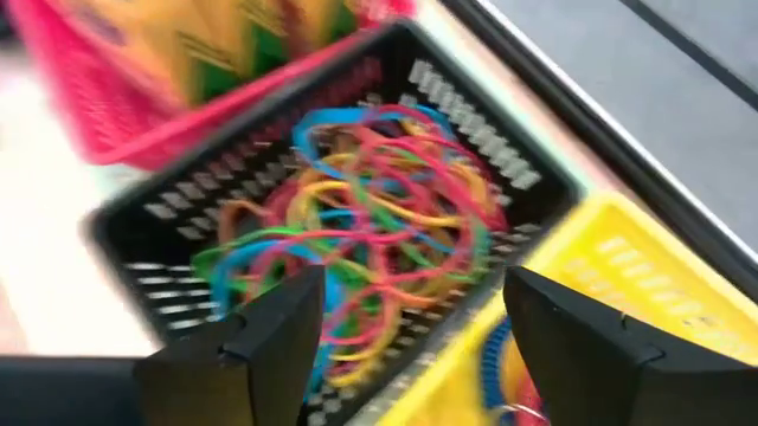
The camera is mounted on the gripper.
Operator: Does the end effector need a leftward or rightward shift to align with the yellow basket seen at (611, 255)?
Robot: right
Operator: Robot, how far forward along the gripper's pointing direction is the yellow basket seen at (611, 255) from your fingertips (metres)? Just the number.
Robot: 0.051
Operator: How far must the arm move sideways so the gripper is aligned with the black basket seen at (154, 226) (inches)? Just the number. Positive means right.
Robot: -3.9
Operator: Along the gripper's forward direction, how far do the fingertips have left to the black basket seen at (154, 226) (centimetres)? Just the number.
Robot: 4.3
